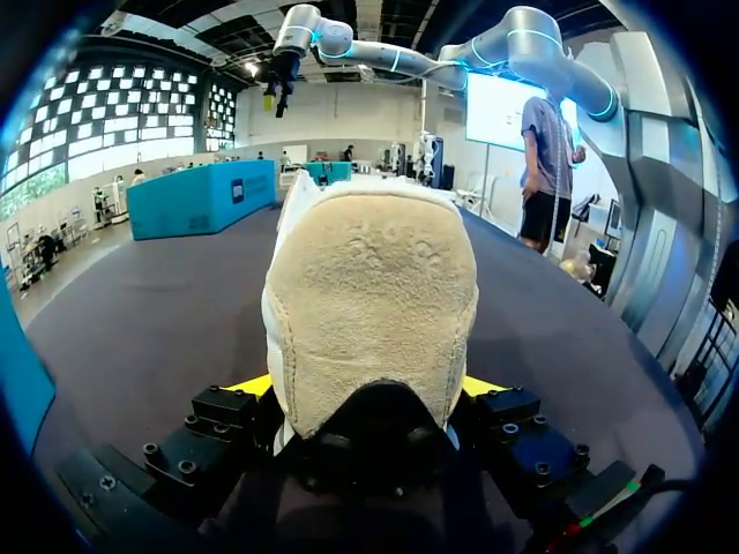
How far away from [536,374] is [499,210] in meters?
3.999

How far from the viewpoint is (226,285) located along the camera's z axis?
0.784 feet

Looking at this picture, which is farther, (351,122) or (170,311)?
(351,122)

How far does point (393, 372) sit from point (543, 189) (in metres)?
1.651

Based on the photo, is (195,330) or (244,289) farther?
(244,289)

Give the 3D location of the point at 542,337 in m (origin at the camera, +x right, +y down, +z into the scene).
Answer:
(0.163, 0.052, 0.182)

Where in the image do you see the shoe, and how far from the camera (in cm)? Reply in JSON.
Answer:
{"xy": [370, 312], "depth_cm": 6.5}

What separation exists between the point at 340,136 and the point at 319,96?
135.1 cm

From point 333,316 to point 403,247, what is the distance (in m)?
0.026

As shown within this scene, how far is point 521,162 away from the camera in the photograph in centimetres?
263.5

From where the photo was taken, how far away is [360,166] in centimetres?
401.9

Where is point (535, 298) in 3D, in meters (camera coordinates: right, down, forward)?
(0.203, 0.019, 0.246)

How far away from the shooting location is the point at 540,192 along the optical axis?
1.162 m

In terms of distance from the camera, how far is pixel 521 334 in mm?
188

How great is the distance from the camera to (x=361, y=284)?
0.213ft

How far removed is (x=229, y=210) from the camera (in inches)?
17.62

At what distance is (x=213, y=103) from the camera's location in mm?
4279
